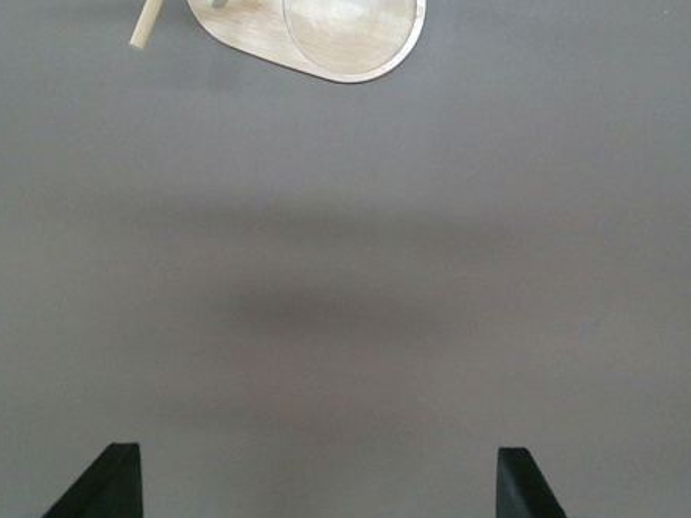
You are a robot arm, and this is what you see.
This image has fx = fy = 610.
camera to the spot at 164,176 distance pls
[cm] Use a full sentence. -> From the viewpoint of this photo, the spot at 164,176 is 57.4 centimetres away.
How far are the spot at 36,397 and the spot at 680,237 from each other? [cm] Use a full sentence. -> A string stretched from the spot at 36,397 to the spot at 680,237 would measure 67.8 centimetres.
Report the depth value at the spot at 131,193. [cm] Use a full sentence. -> The spot at 131,193 is at a depth of 57.9 centimetres.
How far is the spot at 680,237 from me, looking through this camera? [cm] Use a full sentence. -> Along the camera's viewing axis, the spot at 680,237 is 59.0 centimetres out.
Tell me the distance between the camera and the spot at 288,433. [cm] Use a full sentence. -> Looking through the camera, the spot at 288,433 is about 65.1 centimetres away.
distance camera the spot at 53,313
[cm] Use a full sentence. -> Measured from the camera, the spot at 53,313 is 61.3 centimetres away.
